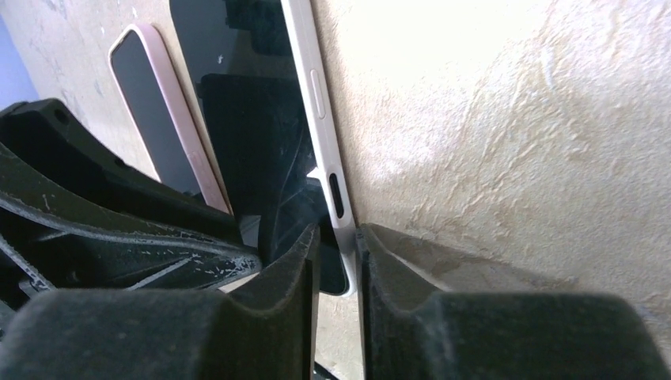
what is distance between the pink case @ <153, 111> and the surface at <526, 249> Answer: 22.9 cm
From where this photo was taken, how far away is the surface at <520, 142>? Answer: 9.5 cm
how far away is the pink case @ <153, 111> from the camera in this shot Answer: 22.5 cm
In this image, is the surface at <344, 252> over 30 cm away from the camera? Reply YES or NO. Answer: NO
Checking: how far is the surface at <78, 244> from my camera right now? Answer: 14.4 cm
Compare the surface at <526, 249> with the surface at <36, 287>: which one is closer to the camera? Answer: the surface at <526, 249>
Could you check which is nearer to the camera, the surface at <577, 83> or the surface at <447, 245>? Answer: the surface at <577, 83>
